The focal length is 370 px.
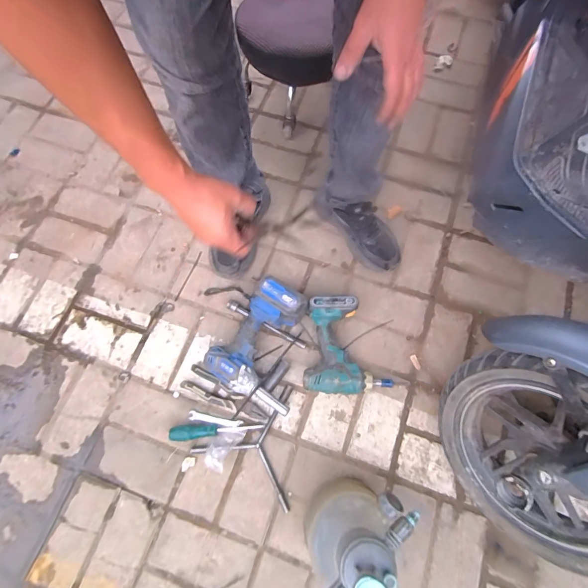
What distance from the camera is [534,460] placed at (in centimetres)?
52.9

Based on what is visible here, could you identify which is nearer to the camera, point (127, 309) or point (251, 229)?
point (251, 229)

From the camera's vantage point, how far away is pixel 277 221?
0.94m

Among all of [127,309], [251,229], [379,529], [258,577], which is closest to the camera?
[251,229]

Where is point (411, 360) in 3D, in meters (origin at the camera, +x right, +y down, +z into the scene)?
(0.259, 0.146, 0.805)

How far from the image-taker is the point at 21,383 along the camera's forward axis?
0.79 metres

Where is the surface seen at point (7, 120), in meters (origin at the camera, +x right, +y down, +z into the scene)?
(-0.818, -0.495, 1.043)

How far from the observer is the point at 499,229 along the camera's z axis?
0.63 metres

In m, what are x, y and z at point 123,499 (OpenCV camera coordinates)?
(-0.333, 0.402, 0.715)

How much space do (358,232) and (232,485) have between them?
0.59m

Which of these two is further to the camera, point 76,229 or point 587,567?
point 76,229

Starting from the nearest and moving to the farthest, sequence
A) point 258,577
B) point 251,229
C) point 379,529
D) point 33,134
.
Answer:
point 251,229
point 379,529
point 258,577
point 33,134

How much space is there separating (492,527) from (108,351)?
85.9 cm

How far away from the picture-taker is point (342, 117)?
0.63 metres

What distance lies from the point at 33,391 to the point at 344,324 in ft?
2.27

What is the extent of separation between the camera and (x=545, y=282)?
2.856ft

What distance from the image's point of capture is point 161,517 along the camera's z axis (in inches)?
27.69

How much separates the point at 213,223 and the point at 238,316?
0.43 meters

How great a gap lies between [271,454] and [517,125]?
751mm

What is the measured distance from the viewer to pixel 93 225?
36.43 inches

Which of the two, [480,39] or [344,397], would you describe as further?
[480,39]

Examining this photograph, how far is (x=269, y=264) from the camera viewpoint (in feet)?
2.88

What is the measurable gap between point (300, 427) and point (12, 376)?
635 millimetres
